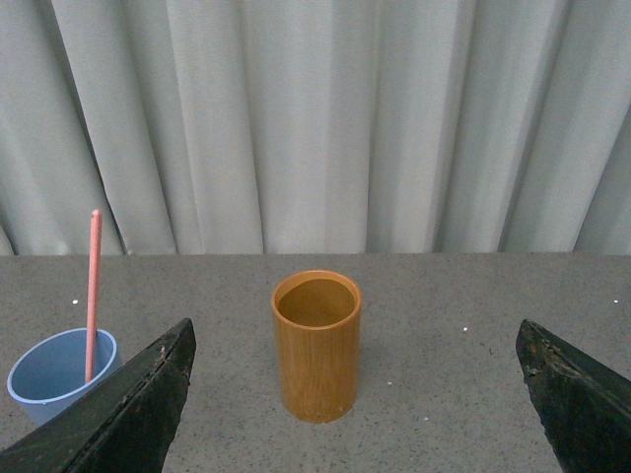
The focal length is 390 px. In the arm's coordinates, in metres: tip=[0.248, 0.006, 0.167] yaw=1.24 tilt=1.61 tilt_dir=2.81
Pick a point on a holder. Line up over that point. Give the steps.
Holder: at (315, 345)
Spot straight below the gripper: below the picture
Gap right in the picture ≈ -0.013 m
Gap up in the picture ≈ 0.171 m
Picture right, in the arm's axes = (cos(yaw), sin(yaw)) = (cos(1.24), sin(1.24)) = (0.325, 0.946)
Picture up, in the arm's axes = (-sin(yaw), cos(yaw)) = (-0.946, 0.325)
Move = gap right × picture right + gap up × picture up = -0.013 × (0.325, 0.946) + 0.171 × (-0.946, 0.325) = (-0.166, 0.043) m
Target = tip + move = (0.248, 0.006) + (-0.166, 0.043) = (0.082, 0.049) m
Distance to move = √((-0.166)² + 0.043²) = 0.171 m
Already lined up (within 0.02 m)? 0.171 ≥ 0.02, so no
